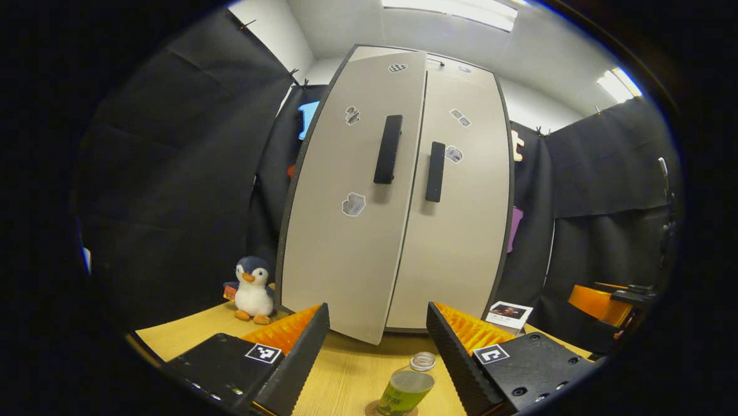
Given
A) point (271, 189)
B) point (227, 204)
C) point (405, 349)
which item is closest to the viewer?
point (405, 349)

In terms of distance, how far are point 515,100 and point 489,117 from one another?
3.788ft

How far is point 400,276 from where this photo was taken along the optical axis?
361 mm

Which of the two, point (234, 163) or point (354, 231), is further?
point (234, 163)

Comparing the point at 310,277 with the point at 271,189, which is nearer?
the point at 310,277

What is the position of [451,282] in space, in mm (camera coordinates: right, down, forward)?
(170, 175, 366)

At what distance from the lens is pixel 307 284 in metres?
0.39

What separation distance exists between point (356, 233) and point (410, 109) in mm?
303

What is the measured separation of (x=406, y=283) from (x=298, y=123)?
1098 millimetres

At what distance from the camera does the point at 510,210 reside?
37.8cm

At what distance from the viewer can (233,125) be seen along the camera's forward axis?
697 mm

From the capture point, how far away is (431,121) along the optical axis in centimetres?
39.2

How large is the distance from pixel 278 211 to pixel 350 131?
2.394ft

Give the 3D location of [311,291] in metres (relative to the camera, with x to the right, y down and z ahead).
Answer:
(-0.125, 0.198, 0.381)

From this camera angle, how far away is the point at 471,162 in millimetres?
398

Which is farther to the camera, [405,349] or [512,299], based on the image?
[512,299]

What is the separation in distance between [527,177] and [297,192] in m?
1.14

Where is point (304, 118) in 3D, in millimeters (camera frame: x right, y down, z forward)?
(-379, -590, 1021)

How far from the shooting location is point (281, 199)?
3.173 feet

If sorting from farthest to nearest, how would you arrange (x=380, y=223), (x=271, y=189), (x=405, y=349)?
(x=271, y=189) > (x=405, y=349) > (x=380, y=223)

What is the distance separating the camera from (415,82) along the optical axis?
0.37 m

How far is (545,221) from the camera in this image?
0.82 meters

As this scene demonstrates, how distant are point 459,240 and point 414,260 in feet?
0.35
